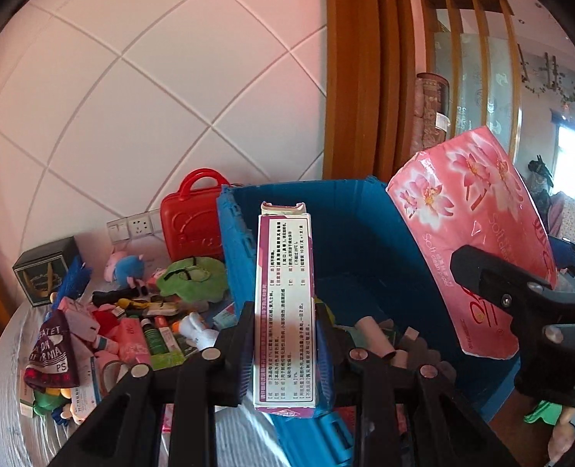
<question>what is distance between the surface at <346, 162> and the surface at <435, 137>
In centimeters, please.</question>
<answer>64.8 cm.</answer>
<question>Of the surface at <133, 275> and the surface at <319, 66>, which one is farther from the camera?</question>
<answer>The surface at <319, 66>.</answer>
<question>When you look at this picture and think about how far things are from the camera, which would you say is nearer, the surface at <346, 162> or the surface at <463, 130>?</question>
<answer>The surface at <346, 162>.</answer>
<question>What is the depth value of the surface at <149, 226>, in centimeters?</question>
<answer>72.0 cm.</answer>
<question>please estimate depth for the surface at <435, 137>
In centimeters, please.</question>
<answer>105.2 cm.</answer>
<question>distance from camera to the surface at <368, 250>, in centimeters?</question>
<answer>62.6 cm.</answer>
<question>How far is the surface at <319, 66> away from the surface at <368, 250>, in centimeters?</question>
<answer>74.6 cm.</answer>
